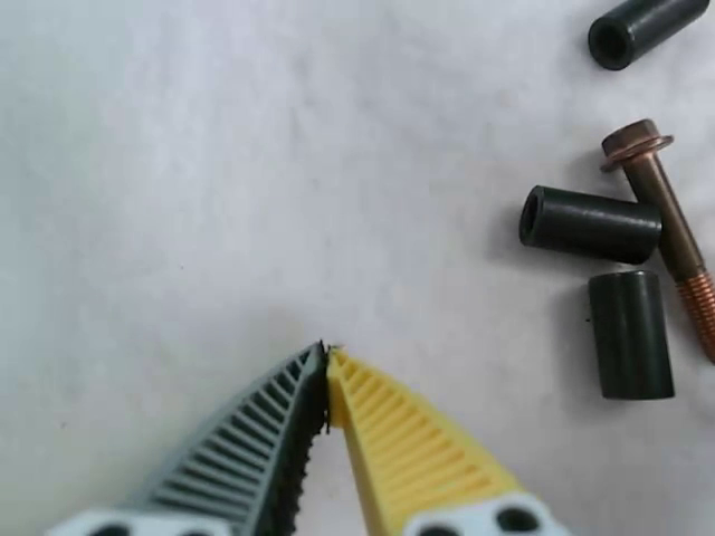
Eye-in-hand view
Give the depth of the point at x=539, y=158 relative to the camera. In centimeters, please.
about 15.7 cm
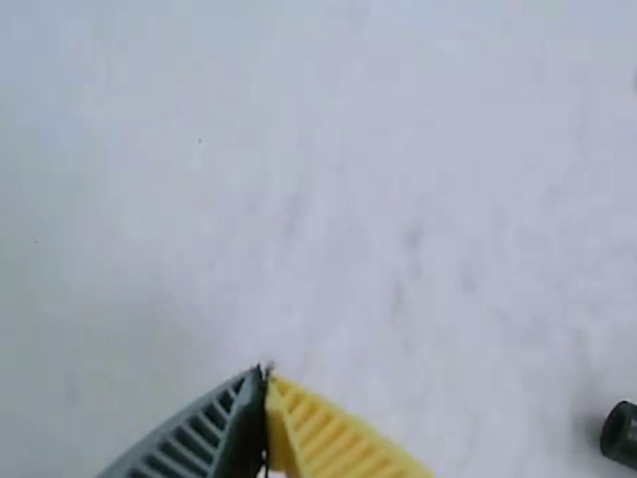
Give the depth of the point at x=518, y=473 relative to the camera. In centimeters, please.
about 19.2 cm
